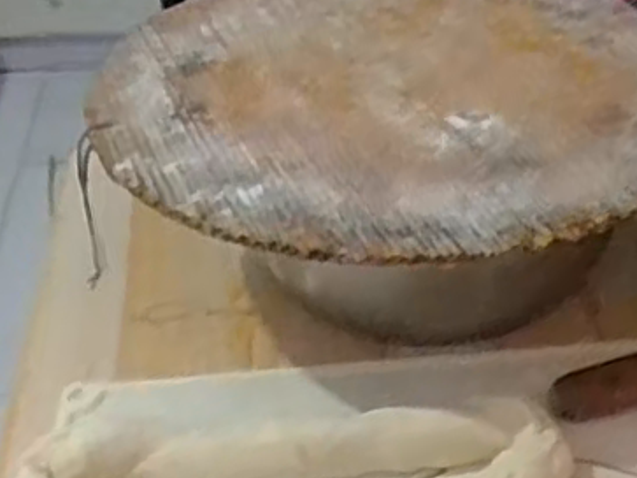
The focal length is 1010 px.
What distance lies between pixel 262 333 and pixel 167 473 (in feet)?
0.435

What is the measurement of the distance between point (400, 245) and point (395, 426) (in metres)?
0.106

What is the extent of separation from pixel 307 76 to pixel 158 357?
0.188 m

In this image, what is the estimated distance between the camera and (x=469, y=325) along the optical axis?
1.952 feet

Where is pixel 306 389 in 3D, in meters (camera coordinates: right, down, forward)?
(-0.007, 0.086, 0.567)

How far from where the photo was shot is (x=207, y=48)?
64.5 centimetres

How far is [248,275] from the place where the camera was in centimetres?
65.6

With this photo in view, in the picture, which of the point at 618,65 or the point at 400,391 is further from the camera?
the point at 618,65

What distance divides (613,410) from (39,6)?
1.750 m

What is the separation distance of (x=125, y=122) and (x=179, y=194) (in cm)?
8.6

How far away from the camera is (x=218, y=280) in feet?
2.134

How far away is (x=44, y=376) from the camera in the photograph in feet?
1.941

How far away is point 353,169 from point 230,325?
0.155m

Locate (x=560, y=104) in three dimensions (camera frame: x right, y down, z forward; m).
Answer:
(0.137, -0.074, 0.575)

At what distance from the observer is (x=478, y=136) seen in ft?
1.751

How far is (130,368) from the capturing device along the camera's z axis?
593 millimetres

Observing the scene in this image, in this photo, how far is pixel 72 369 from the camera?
59.5 centimetres

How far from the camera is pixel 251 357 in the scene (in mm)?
596

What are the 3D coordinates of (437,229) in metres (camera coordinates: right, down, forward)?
(0.056, -0.004, 0.471)
